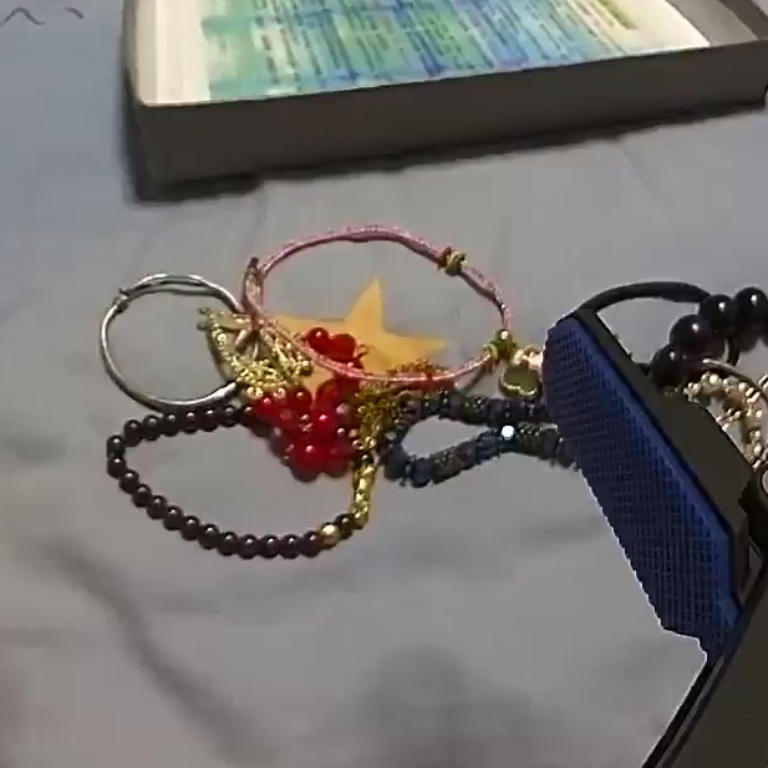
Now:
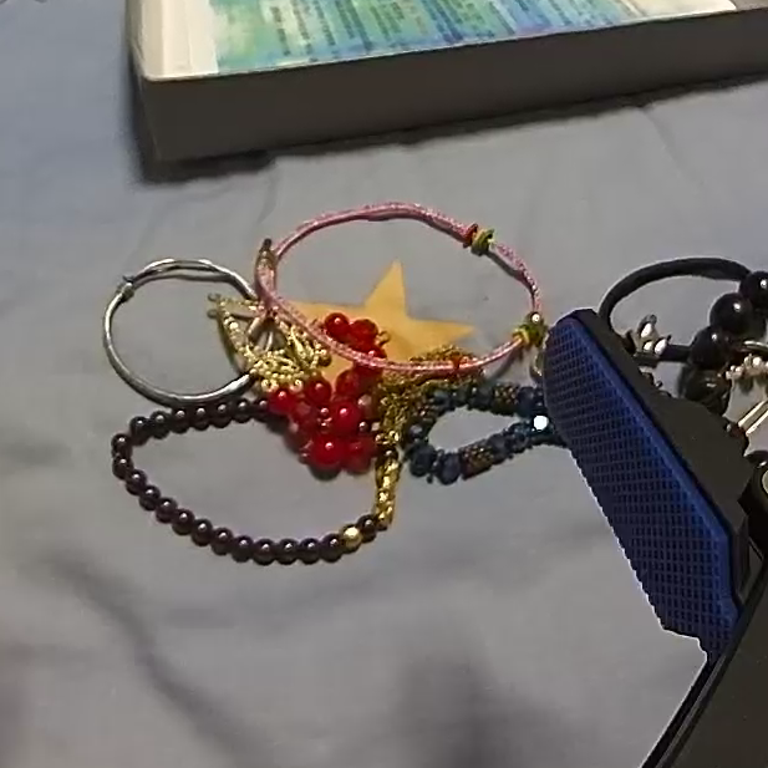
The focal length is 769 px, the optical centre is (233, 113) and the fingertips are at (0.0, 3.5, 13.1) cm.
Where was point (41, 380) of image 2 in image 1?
[40, 378]
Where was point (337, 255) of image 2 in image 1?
[320, 273]
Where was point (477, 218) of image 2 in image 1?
[451, 241]
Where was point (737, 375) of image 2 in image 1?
[695, 391]
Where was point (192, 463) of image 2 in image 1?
[181, 464]
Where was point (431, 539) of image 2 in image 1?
[405, 537]
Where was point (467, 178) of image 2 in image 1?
[445, 203]
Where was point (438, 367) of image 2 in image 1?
[412, 379]
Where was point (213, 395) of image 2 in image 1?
[202, 401]
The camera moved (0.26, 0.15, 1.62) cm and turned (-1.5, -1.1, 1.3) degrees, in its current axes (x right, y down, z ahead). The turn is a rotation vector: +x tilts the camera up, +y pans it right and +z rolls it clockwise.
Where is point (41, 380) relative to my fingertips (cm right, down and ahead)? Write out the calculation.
In image 1: (40, 378)
Lens distortion: noticeable, but triangulation still works here
Without the rotation = (40, 378) rotated by (1.5, 1.1, -1.3) degrees = (63, 359)
Shift in x = 63 - 41 = 22 px
Pixels from centre = 63 - 233 = -170 px
Depth = (focal length * move right - pixels from centre * move ahead) / shift = (769 * 0.26 - (-170) * 1.62) / 22 = (199.94 - (-275.4)) / 22 = 475.34 / 22 = 21.6 cm
Right of the camera ~ -5.8 cm
Down from the camera ~ 8.0 cm
From the fingertips = (right, down, depth) - fingertips = (-5.8, 8.0, 21.6) - (0.0, 3.5, 13.1) = (-5.8, 4.5, 8.5) cm
Between the fingers? no
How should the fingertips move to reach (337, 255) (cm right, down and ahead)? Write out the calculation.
In image 1: (320, 273)
Lens distortion: small
Without the rotation = (320, 273) rotated by (1.5, 1.1, -1.3) degrees = (338, 250)
Shift in y = 250 - 255 = -5 px, too small to triangulate
Depth ~ 23.6 cm
Right of the camera = (x - centre x) * depth / focal length = (337 - 233) * 23.6 / 769 = 3.2 cm
Down from the camera = (y - centre y) * depth / focal length = (255 - 113) * 23.6 / 769 = 4.4 cm
From the fingertips = (right, down, depth) - fingertips = (3.2, 4.4, 23.6) - (0.0, 3.5, 13.1) = (3.2, 0.9, 10.5) cm
Between the fingers? no
